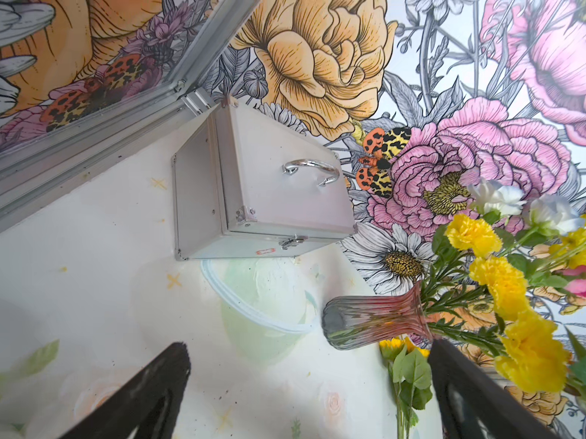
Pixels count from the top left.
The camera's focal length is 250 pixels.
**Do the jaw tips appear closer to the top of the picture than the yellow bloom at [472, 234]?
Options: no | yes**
no

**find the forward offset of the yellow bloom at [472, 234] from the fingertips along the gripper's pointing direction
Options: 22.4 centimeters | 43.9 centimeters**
22.4 centimeters

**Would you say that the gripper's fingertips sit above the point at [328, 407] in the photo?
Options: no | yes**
yes

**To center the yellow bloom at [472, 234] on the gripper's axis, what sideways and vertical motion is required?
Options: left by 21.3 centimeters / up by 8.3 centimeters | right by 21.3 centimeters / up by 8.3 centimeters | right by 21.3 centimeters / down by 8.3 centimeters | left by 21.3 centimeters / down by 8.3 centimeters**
right by 21.3 centimeters / down by 8.3 centimeters

